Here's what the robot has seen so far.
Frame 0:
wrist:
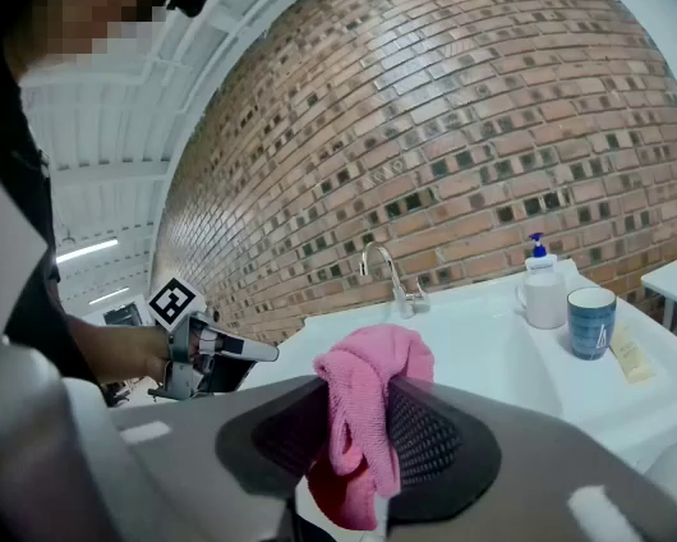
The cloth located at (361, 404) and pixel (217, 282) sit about 160.2 centimetres from each other.
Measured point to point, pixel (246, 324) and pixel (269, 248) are 68.0 centimetres apart.
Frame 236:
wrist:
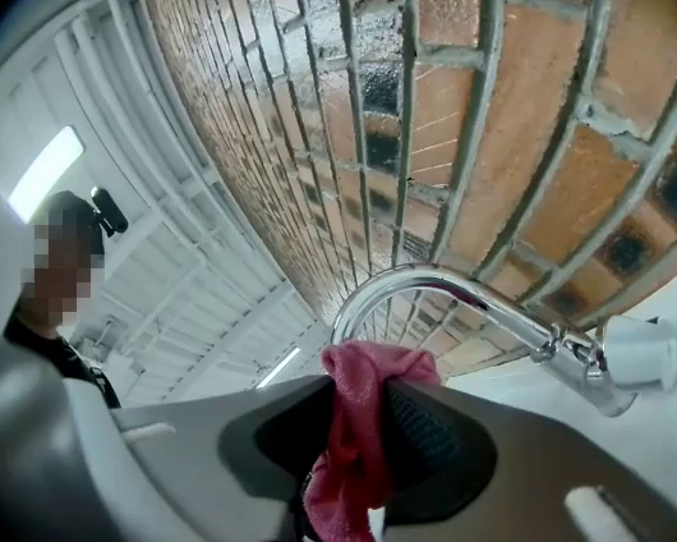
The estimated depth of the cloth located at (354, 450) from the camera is 7.8 centimetres.
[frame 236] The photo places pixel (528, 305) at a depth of 15.2 centimetres.
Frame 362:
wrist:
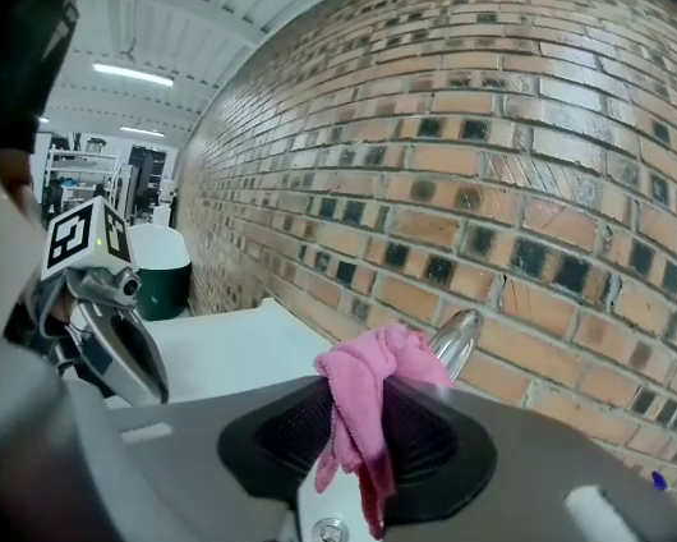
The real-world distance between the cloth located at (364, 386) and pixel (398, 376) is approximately 2.1 centimetres.
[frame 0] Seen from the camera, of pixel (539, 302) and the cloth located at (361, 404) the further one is pixel (539, 302).
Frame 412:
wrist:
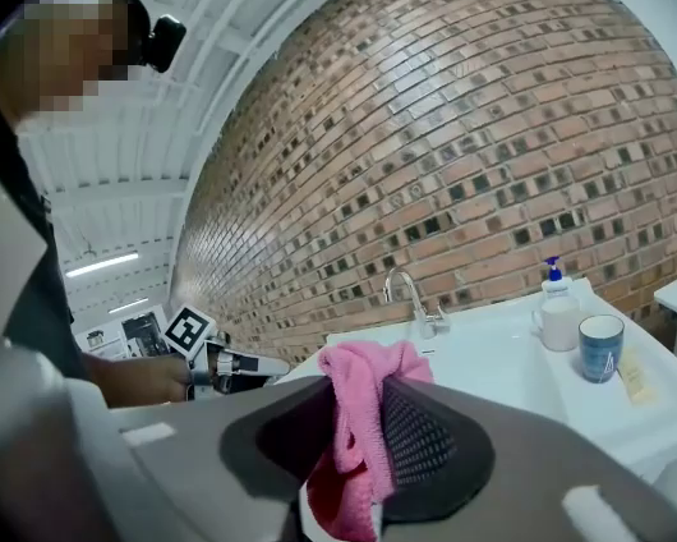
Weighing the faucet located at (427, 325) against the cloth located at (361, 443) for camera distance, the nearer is the cloth.
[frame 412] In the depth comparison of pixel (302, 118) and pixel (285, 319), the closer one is pixel (302, 118).
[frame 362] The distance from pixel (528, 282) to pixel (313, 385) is 28.4 centimetres.
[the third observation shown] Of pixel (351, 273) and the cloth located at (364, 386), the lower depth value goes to the cloth located at (364, 386).
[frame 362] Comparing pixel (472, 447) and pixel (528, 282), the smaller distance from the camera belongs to pixel (472, 447).
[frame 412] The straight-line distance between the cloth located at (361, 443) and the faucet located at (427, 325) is 52.4 centimetres.
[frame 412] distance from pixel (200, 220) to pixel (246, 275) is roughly 96.7 centimetres
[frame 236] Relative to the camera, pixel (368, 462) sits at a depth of 7.4 centimetres.
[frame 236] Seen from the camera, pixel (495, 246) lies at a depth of 15.3 centimetres.
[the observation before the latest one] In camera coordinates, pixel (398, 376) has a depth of 9.8 centimetres.
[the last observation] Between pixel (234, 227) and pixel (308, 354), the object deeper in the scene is pixel (234, 227).
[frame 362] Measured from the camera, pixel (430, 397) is 6.9 centimetres away.
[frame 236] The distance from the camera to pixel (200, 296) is 198.5 centimetres.
